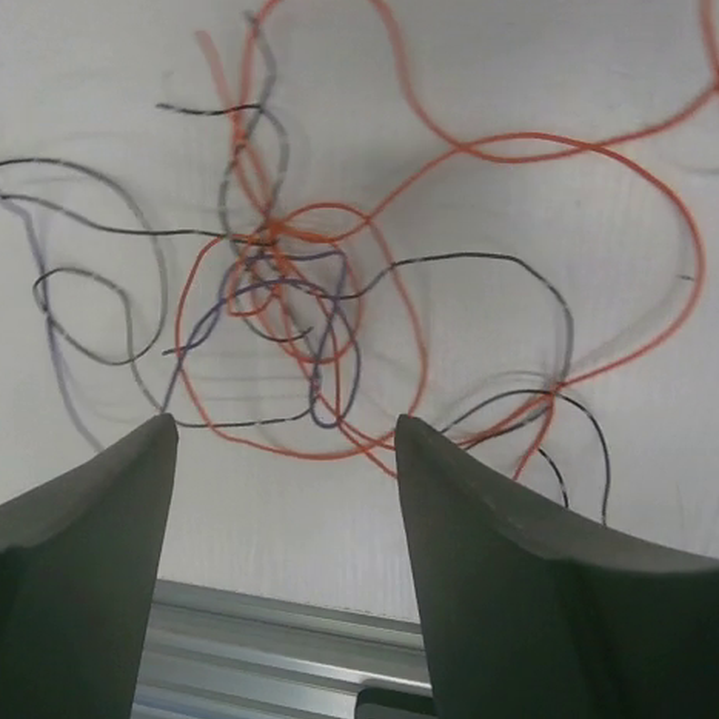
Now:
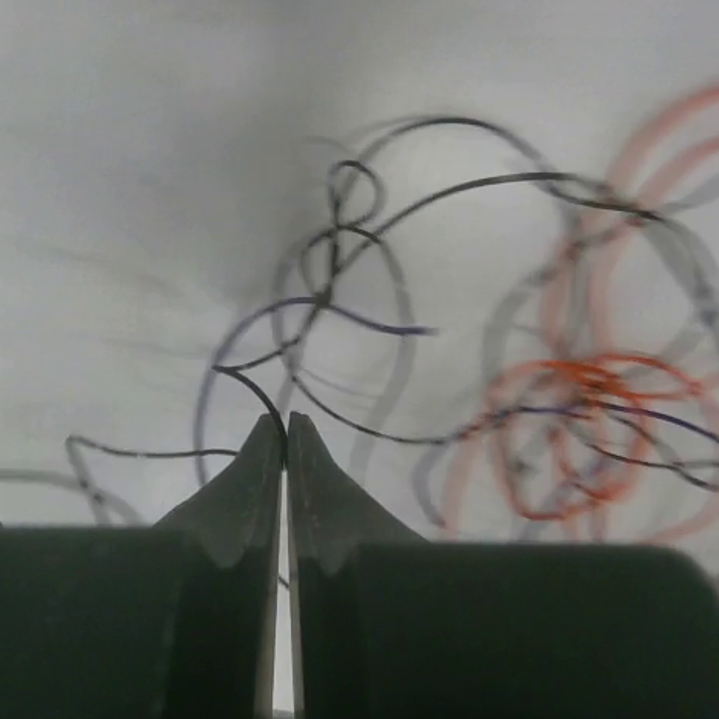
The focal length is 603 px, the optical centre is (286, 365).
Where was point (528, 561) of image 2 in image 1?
on the gripper
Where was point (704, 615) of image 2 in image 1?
on the gripper
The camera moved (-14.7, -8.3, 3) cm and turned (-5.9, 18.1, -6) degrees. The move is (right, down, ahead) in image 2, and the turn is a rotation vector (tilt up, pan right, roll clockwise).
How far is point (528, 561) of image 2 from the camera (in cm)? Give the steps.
Same point in image 1: it moves with the camera, so can't triangulate
Estimated depth: about 3.2 cm
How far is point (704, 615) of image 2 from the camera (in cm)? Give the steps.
Same point in image 1: it moves with the camera, so can't triangulate
Estimated depth: about 3.1 cm
